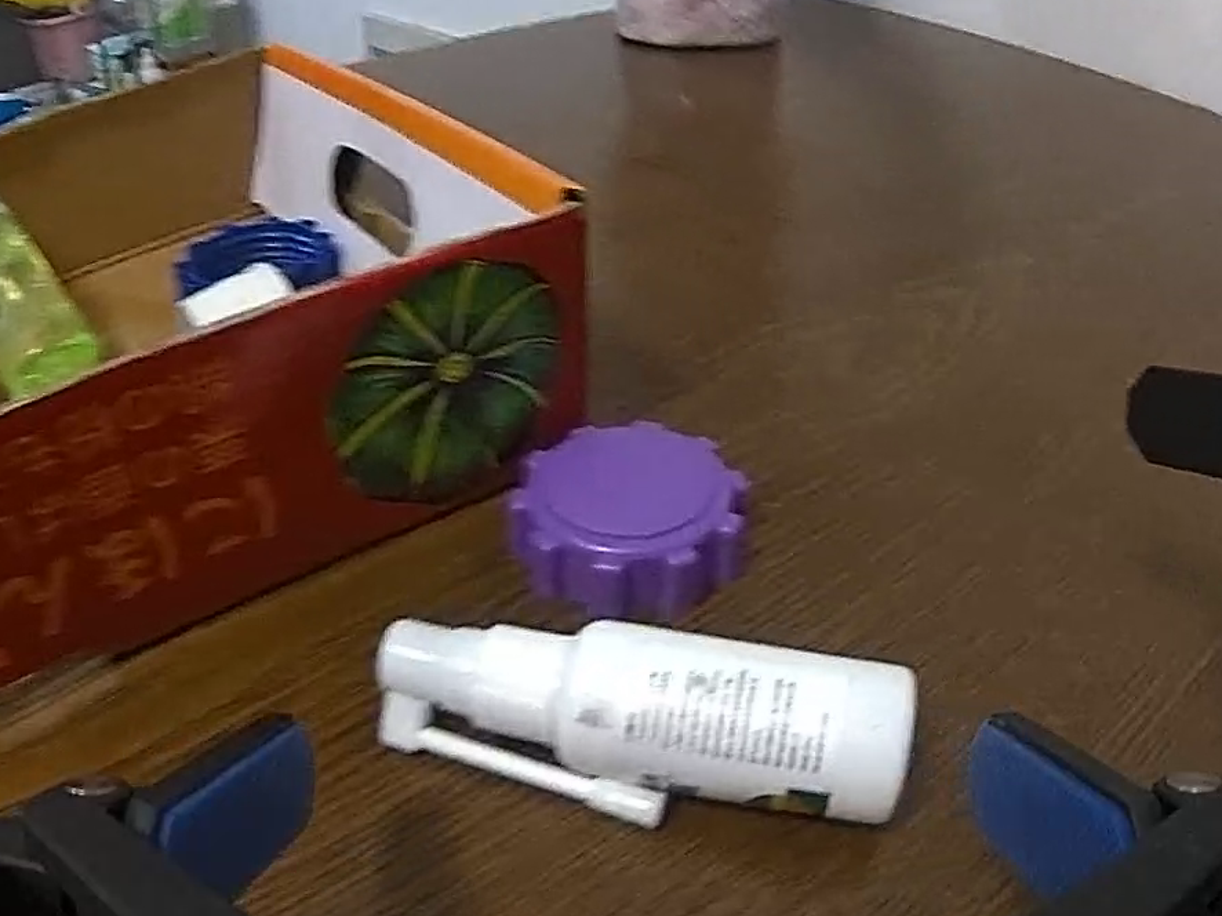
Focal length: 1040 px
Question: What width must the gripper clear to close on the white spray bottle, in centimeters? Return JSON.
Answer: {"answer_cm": 3.5}

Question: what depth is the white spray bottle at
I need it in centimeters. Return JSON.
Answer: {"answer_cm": 17.0}

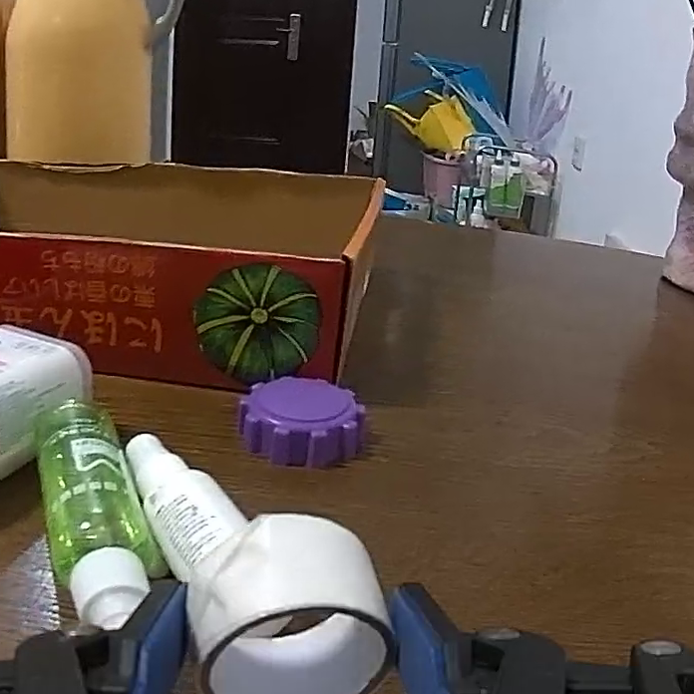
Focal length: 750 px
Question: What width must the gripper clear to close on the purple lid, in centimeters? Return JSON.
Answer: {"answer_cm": 5.1}

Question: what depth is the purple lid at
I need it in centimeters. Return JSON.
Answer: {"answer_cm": 30.1}

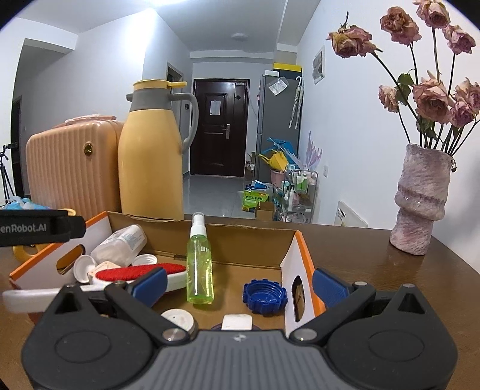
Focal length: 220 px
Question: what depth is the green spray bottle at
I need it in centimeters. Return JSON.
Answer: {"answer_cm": 26.4}

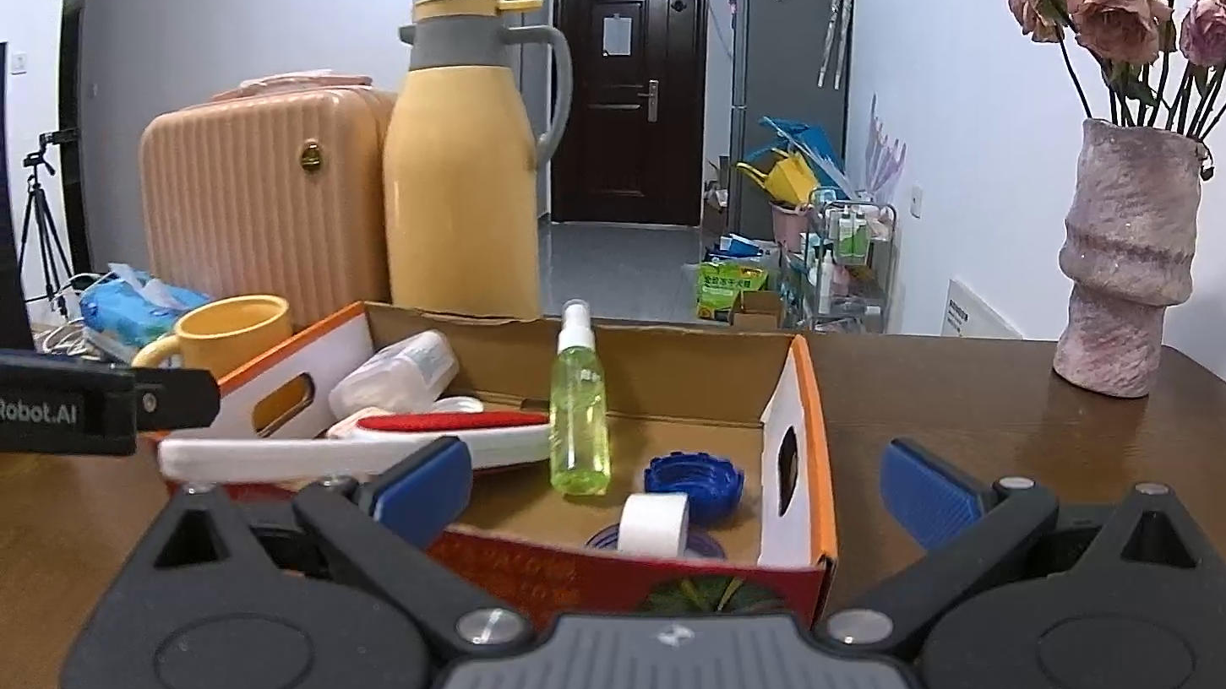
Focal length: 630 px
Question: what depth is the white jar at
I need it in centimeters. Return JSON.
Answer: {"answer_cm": 37.2}

